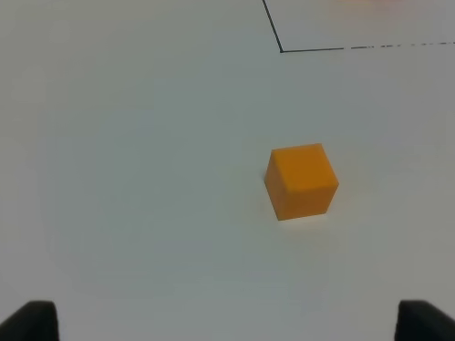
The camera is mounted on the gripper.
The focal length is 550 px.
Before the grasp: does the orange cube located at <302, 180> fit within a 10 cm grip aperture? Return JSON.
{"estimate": true}

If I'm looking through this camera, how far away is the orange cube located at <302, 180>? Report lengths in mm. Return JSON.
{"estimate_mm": 325}

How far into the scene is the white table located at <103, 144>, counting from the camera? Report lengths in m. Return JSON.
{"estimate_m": 0.378}

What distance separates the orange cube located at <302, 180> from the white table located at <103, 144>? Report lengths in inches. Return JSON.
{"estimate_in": 5.5}

